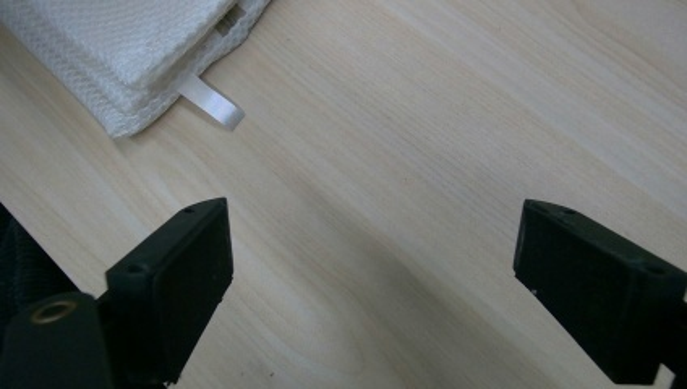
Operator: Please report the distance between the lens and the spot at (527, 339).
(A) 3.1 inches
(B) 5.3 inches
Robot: (B)
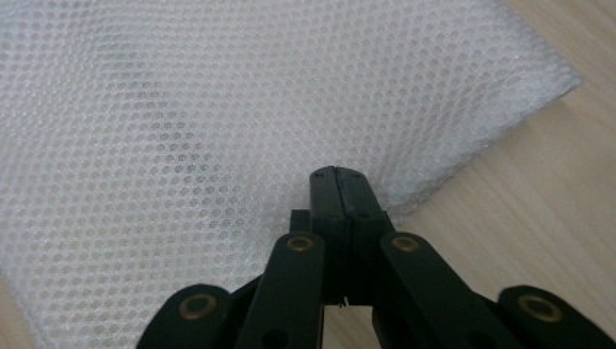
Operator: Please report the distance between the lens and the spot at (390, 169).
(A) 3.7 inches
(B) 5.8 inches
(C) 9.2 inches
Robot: (A)
